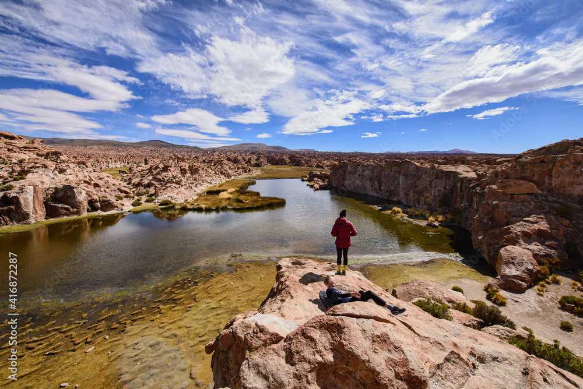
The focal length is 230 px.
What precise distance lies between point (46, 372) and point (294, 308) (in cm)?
942

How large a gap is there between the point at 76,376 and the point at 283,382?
8865 millimetres

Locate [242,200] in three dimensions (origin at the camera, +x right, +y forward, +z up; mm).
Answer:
(-9338, 44875, -1062)

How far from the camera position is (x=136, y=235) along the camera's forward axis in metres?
24.4

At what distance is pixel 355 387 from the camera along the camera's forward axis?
4.17 metres

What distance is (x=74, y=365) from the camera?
8617 millimetres

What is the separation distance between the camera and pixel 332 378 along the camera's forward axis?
434cm

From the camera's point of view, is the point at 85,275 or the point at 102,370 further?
the point at 85,275

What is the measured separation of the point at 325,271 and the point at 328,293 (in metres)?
3.44

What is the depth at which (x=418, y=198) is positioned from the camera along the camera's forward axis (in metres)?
41.9

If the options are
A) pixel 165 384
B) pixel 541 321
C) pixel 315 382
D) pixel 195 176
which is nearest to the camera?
pixel 315 382

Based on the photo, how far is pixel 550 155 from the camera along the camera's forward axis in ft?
61.6

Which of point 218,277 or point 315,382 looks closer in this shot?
point 315,382

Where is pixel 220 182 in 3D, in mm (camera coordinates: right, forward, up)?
(-22085, 72938, 3726)

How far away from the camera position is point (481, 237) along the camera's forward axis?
62.7ft

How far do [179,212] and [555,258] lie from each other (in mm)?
39991

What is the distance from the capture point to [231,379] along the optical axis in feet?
16.9

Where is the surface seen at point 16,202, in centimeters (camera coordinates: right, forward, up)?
(-3045, 2586, -87)

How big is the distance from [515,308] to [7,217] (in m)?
43.8

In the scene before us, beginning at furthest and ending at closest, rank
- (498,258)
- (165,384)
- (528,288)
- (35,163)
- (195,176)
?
(195,176)
(35,163)
(498,258)
(528,288)
(165,384)

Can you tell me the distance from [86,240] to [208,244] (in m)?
11.6

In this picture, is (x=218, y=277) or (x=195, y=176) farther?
(x=195, y=176)

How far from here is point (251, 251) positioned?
2073 centimetres
